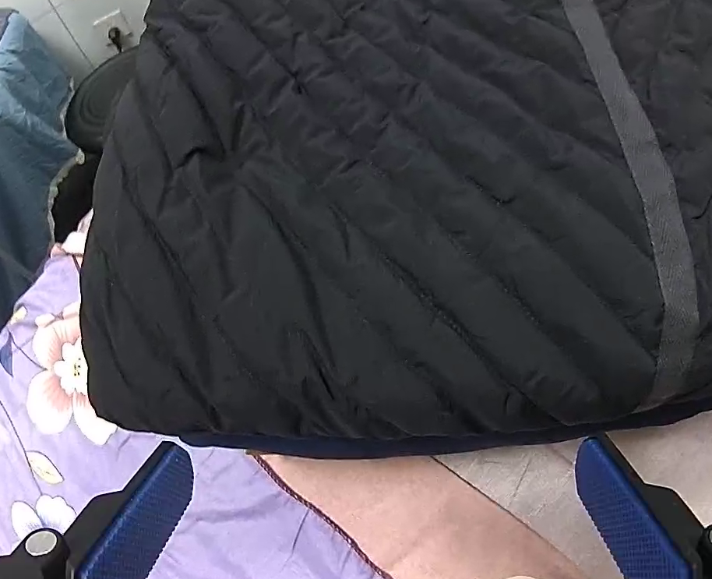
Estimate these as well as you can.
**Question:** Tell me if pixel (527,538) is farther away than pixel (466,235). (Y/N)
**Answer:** Y

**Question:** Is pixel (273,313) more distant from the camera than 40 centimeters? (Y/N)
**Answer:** N

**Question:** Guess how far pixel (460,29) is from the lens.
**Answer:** 21.8 centimeters

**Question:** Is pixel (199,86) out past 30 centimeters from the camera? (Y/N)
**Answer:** N

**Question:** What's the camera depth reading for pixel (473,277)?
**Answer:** 18.2 centimeters

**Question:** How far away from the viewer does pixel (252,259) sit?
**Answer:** 19.2 centimeters

